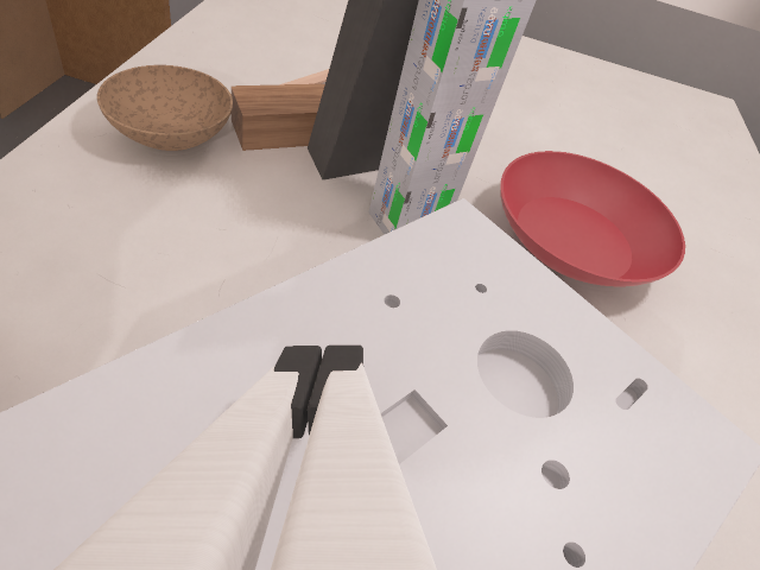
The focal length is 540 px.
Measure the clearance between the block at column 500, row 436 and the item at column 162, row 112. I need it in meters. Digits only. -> 0.16
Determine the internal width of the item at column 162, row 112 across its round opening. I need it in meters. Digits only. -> 0.08
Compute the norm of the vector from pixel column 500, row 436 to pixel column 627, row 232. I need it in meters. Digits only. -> 0.25
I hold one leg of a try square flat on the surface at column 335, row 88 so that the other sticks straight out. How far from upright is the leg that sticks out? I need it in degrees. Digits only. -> 90
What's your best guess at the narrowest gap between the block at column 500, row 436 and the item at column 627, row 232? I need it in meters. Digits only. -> 0.06
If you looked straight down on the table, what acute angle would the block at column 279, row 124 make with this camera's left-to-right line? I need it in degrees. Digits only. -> 22
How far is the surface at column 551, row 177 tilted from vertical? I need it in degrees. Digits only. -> 43
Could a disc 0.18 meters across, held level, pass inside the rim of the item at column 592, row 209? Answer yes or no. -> no
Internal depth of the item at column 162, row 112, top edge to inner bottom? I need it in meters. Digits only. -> 0.02
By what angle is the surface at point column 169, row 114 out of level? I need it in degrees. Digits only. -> 3
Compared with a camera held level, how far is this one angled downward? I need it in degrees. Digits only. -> 48
